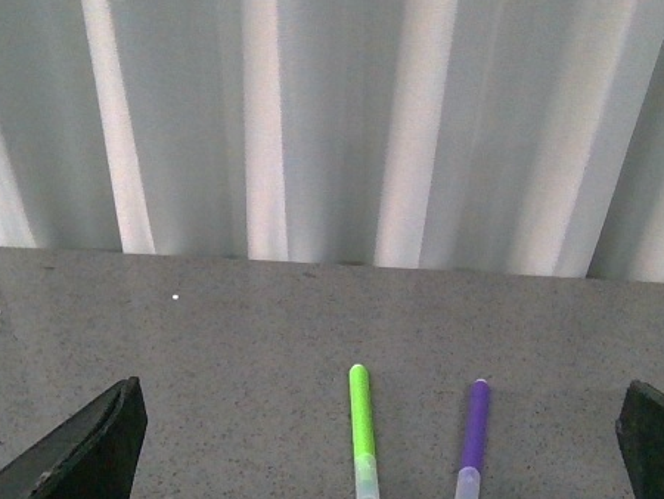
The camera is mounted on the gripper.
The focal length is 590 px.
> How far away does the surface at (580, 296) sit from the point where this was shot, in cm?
64.8 cm
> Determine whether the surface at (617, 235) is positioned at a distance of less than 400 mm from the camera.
no
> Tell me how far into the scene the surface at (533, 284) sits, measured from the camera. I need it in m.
0.665 m
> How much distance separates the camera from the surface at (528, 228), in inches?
26.4 in
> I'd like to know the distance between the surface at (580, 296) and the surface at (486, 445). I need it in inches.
10.8 in
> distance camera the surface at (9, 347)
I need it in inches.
20.4 in
